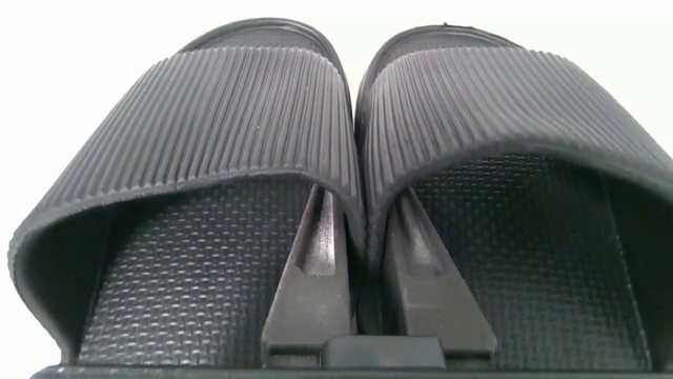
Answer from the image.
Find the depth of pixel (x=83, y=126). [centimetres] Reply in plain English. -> Pixel (x=83, y=126) appears at a camera distance of 20.8 centimetres.
